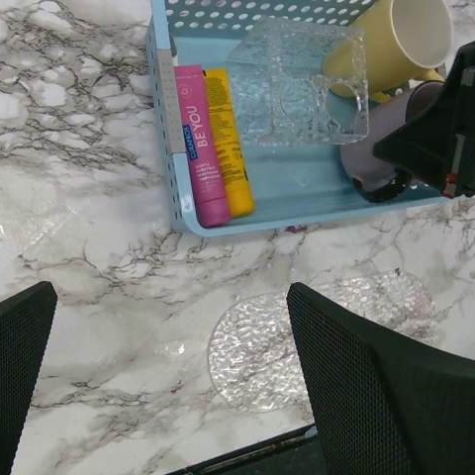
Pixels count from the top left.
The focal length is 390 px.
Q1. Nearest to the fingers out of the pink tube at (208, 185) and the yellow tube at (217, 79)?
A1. pink tube

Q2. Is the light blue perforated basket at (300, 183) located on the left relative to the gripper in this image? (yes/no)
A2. No.

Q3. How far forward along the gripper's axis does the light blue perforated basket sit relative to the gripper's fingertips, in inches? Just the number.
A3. 9.3

